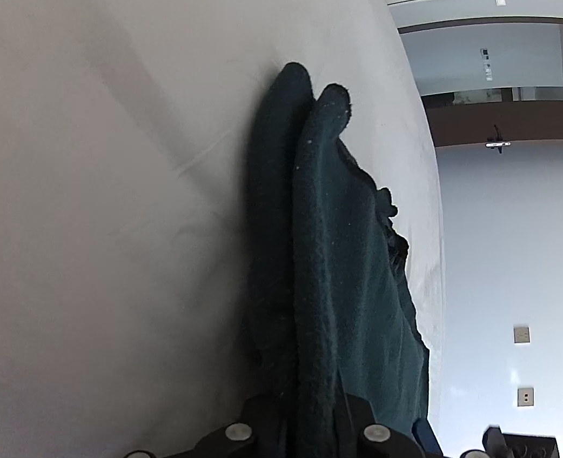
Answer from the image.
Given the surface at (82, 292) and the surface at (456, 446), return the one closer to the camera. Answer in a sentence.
Between the surface at (82, 292) and the surface at (456, 446), the one more in the foreground is the surface at (82, 292).

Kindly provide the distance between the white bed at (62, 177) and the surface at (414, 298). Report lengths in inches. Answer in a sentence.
The direct distance between the white bed at (62, 177) and the surface at (414, 298) works out to 20.0 inches.

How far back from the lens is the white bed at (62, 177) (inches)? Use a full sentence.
The distance from the camera to the white bed at (62, 177) comes out to 3.1 inches.

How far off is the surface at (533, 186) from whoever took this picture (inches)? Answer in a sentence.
The distance from the camera to the surface at (533, 186) is 62.3 inches.

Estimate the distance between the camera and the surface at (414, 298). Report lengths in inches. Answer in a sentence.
The surface at (414, 298) has a depth from the camera of 19.2 inches.

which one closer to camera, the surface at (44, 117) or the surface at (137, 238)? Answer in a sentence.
In the depth comparison of the surface at (44, 117) and the surface at (137, 238), the closer one is the surface at (44, 117).

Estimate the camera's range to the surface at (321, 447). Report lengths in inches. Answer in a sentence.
The z-distance from the camera to the surface at (321, 447) is 3.3 inches.

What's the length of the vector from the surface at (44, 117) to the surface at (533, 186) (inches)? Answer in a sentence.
The actual distance between the surface at (44, 117) and the surface at (533, 186) is close to 86.6 inches.

